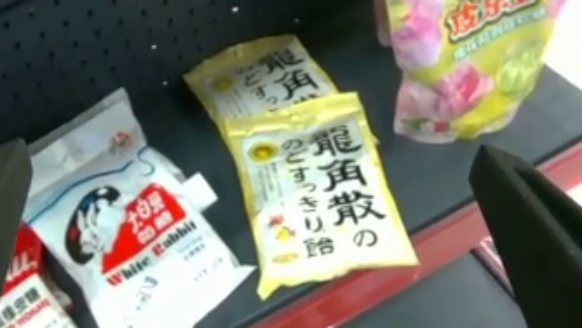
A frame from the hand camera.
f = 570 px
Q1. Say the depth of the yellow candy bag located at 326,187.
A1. approximately 0.521m

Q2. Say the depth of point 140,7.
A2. approximately 0.552m

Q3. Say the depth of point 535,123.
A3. approximately 0.593m

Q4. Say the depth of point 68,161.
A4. approximately 0.511m

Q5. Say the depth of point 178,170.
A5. approximately 0.550m

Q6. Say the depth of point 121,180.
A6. approximately 0.504m

